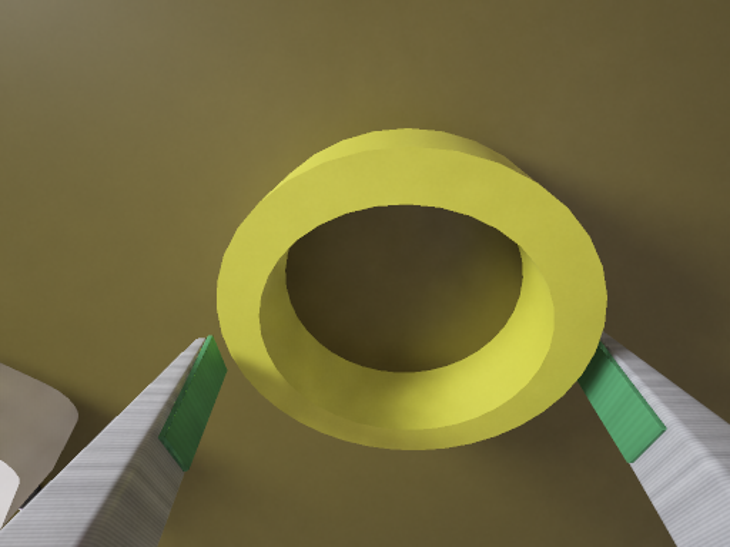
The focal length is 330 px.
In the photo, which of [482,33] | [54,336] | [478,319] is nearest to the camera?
[482,33]

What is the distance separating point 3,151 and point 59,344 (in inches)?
3.13

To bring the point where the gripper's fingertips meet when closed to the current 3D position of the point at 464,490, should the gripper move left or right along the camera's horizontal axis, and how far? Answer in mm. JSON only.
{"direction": "right", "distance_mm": 40}

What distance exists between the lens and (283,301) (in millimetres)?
108

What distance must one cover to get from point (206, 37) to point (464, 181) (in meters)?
0.068

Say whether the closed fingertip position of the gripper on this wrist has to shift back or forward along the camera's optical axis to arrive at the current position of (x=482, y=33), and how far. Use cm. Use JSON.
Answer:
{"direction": "back", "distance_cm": 3.1}

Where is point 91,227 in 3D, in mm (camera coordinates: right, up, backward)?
(-87, 15, -106)

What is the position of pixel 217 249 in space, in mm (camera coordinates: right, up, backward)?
(-47, 8, -107)

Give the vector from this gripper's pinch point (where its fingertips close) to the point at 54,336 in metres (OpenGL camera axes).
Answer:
(-0.136, -0.002, -0.032)

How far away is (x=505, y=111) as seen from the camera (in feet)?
0.261

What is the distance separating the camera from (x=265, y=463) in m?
0.171

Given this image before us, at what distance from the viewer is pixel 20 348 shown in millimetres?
141

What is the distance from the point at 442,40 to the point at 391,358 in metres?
0.098

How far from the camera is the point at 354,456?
0.161 meters

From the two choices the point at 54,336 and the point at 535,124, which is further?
the point at 54,336

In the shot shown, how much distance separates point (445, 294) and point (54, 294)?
0.141 metres

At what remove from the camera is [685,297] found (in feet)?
0.331

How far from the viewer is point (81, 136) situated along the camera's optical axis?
9.1 centimetres

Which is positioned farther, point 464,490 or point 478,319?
point 464,490

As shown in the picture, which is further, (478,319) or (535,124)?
(478,319)

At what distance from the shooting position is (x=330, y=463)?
0.544 feet

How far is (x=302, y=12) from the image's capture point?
7.3 centimetres

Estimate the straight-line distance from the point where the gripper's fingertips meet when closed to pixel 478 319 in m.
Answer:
0.030

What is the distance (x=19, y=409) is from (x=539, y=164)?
8.54 inches

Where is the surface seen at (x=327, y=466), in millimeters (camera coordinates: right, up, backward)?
(-19, -97, -167)

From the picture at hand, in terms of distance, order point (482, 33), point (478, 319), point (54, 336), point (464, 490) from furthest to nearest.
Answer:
point (464, 490) → point (54, 336) → point (478, 319) → point (482, 33)
